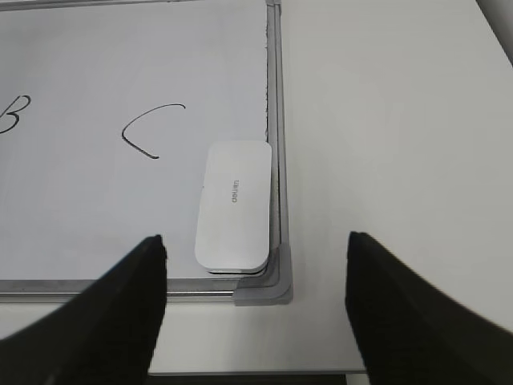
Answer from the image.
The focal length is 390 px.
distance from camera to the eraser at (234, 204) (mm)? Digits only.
349
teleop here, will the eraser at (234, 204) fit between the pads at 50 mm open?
no
